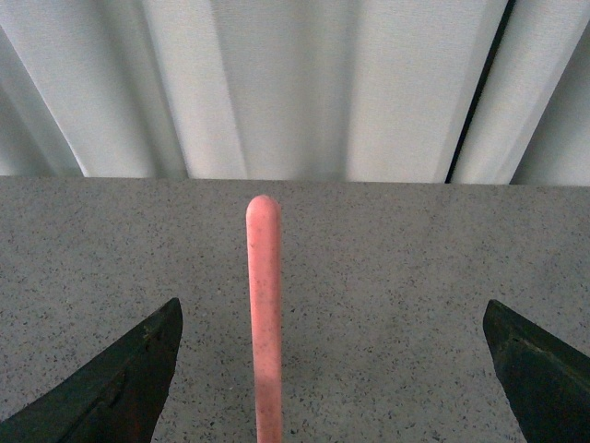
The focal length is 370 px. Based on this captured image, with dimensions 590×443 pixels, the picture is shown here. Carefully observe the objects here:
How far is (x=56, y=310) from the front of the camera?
0.304m

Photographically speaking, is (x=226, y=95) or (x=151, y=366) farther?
(x=226, y=95)

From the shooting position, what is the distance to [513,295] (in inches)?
12.15

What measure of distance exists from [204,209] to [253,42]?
171mm

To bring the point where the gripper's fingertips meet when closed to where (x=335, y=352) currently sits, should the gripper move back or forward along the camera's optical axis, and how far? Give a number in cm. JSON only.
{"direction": "forward", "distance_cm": 17.3}

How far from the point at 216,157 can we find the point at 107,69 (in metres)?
0.132

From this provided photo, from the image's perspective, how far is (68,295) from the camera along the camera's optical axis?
31.4cm

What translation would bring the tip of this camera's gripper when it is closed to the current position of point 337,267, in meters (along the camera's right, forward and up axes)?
(0.030, 0.232, -0.014)

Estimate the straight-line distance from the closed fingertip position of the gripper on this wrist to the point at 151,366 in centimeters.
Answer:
4.5

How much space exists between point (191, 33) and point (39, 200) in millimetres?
260

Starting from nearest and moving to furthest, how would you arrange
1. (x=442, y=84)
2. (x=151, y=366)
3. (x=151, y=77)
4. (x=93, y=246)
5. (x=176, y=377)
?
(x=151, y=366)
(x=176, y=377)
(x=442, y=84)
(x=93, y=246)
(x=151, y=77)

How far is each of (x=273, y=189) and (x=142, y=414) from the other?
344 millimetres

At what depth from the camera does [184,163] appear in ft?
1.461

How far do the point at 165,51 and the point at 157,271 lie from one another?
200 mm

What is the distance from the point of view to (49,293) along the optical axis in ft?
1.038

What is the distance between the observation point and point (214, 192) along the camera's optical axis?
410mm

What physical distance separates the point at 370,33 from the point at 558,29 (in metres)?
0.151

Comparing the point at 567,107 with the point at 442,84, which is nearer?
the point at 442,84

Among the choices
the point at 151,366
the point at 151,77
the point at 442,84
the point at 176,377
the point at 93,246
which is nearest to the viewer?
the point at 151,366

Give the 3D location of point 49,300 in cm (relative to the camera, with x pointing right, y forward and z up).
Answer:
(-21.1, 31.1, -6.3)

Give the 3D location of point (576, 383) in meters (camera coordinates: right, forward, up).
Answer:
(0.054, 0.070, -0.030)

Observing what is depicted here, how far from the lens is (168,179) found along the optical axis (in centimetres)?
43.0

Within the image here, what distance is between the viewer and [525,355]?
0.082 meters

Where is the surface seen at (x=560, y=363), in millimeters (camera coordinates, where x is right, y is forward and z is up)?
(54, 74, -28)

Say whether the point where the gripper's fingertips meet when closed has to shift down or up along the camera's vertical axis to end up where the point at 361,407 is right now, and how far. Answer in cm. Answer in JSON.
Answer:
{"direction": "down", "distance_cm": 9.9}

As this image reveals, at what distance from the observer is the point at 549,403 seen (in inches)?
2.99

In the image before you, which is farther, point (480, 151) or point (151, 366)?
point (480, 151)
